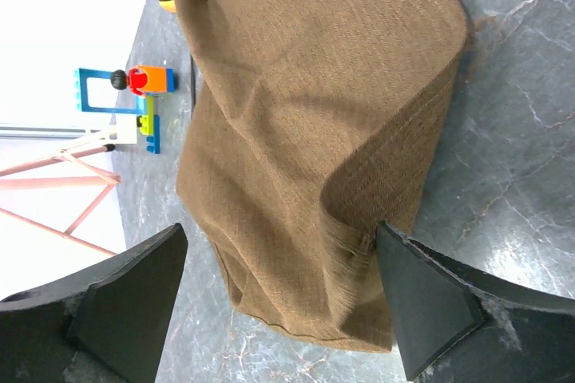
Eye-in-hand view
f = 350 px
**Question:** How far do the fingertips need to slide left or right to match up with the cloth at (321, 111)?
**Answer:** 30 mm right

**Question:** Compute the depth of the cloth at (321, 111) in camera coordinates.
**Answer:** 259 mm

